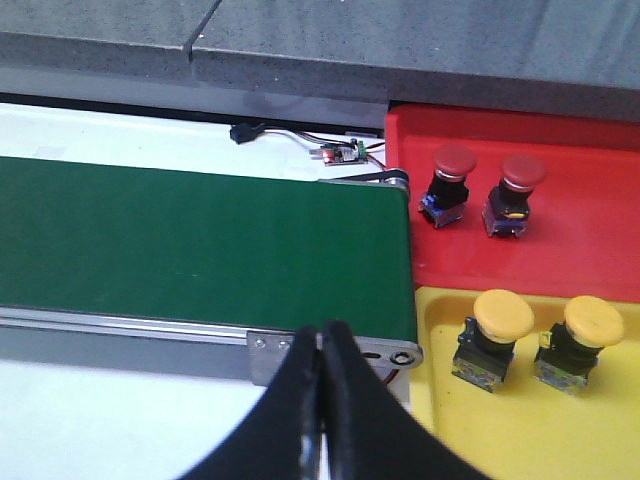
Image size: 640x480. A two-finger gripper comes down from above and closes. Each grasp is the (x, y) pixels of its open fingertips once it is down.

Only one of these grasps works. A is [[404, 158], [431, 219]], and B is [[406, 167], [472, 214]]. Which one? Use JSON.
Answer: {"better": "B", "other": "slips"}

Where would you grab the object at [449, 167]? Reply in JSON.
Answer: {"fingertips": [[415, 175], [480, 190]]}

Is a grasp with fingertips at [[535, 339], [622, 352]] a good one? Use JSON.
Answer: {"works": true}

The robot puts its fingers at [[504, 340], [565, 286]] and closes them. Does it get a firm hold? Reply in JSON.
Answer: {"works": false, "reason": "slips"}

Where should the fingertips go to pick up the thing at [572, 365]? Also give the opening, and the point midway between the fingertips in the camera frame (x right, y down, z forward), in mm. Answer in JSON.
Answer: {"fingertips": [[538, 315], [619, 370]], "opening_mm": 59, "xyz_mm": [181, 79, 345]}

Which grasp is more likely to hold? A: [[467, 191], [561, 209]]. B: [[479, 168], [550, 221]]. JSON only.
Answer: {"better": "B", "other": "blocked"}

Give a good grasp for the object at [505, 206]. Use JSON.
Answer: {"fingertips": [[480, 182], [547, 205]]}

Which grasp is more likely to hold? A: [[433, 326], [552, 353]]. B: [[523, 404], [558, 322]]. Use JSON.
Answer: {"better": "A", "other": "slips"}

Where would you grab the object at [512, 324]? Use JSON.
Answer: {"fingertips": [[452, 314], [534, 358]]}

